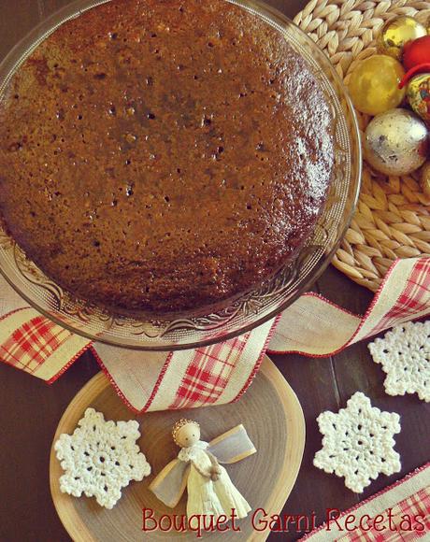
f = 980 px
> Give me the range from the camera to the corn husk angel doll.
30.6 in.
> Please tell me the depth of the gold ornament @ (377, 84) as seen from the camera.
30.6 in.
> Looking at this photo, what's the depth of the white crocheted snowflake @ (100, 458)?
31.3 in.
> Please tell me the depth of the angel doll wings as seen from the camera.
30.9 in.
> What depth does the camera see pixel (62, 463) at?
31.0 in.
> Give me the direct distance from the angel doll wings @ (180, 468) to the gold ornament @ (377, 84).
13.6 in.
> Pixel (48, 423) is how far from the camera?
31.5 in.
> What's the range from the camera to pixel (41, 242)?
27.6 in.
